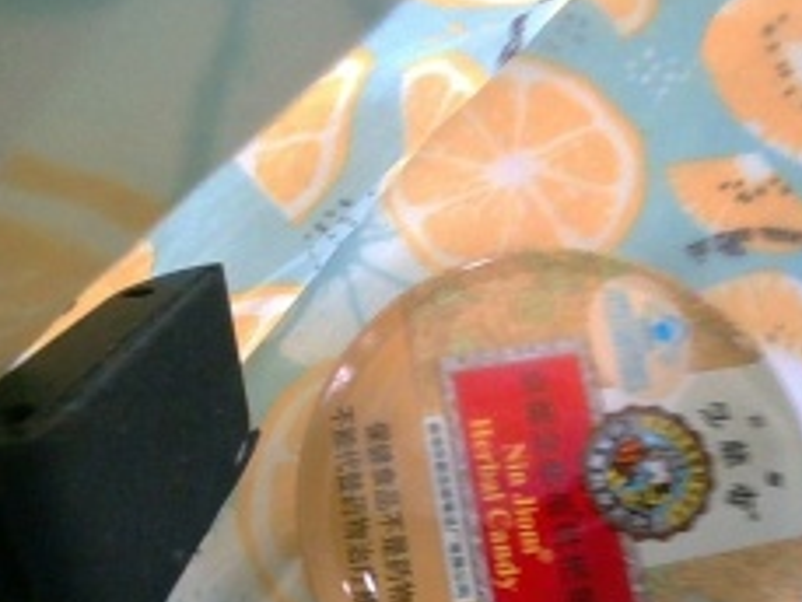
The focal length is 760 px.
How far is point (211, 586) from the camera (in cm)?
11.3
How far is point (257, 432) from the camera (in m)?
0.122
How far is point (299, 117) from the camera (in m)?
0.144
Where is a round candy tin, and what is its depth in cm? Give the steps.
Position in the image: (558, 502)
Opposite edges: (315, 595), (800, 433)
Size in pixels = sqrt((800 - 315)**2 + (595 - 433)**2) = 511 px
Actual size ~ 6.8 cm
Distance = focal length * actual size / size in pixels = 760 * 6.8 / 511 = 10.1 cm
